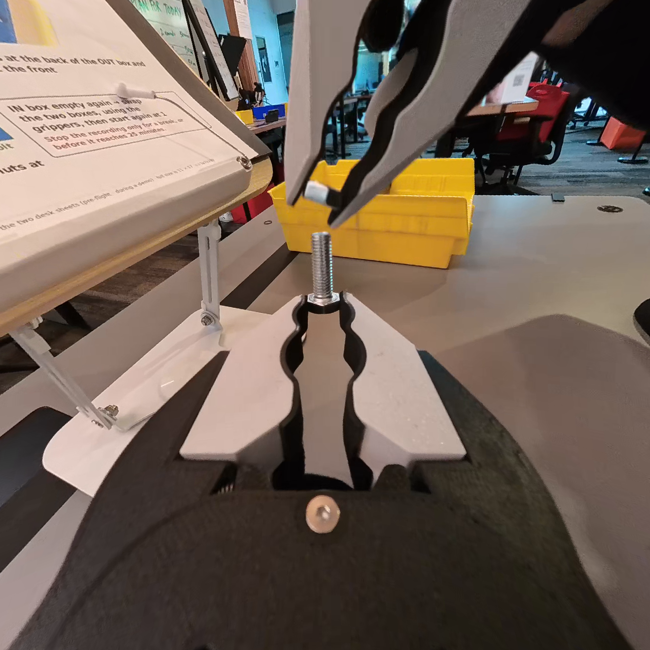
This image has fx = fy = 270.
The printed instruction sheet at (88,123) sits 7 in from the camera.
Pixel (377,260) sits 17 in from the camera.
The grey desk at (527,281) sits 14 in from the camera.
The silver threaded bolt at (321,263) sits 5 in from the camera.
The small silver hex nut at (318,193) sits 5 in from the camera.
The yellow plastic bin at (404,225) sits 15 in from the camera.
